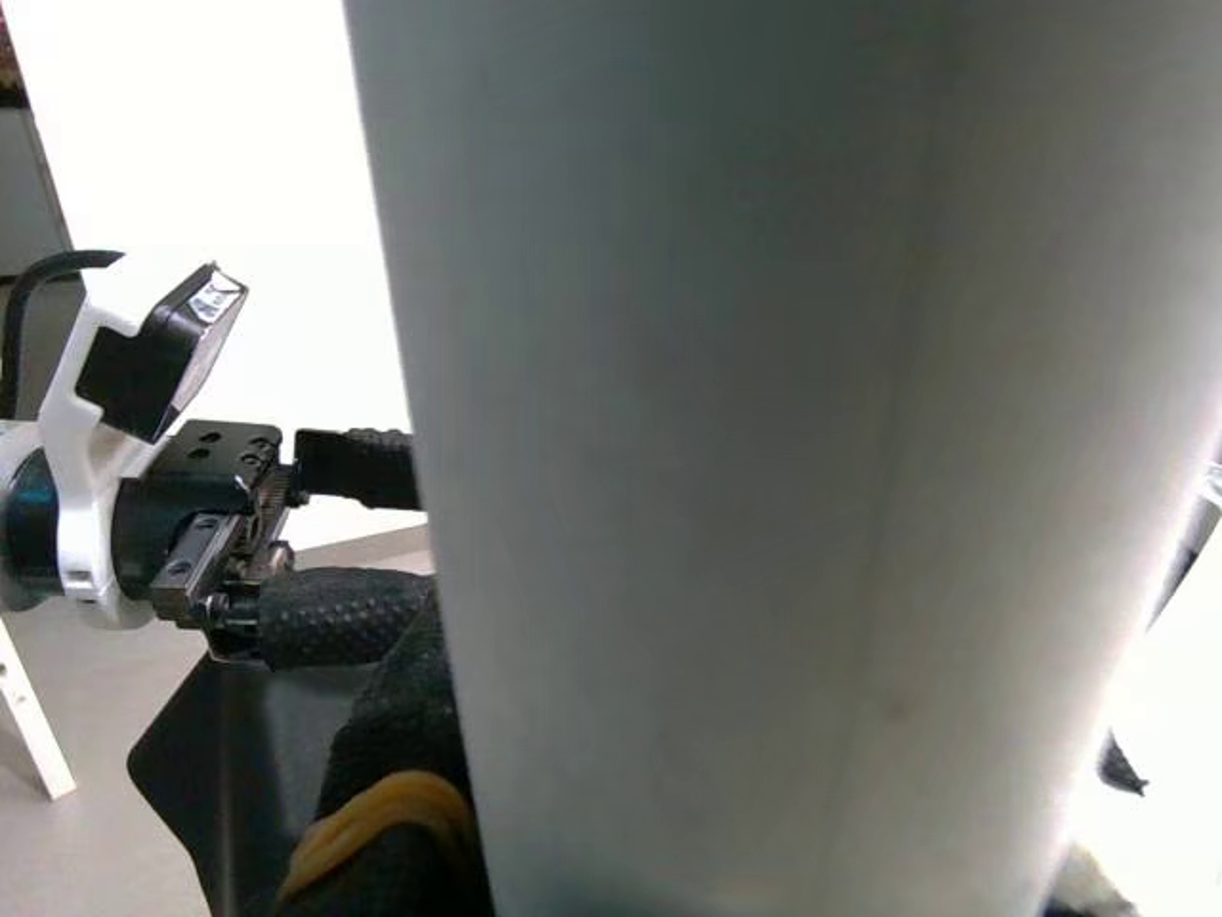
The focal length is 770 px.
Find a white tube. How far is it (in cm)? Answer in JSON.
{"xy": [808, 310], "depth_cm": 4.5}
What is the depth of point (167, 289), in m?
0.197
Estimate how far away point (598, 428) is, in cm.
5.0
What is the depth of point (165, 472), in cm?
21.4
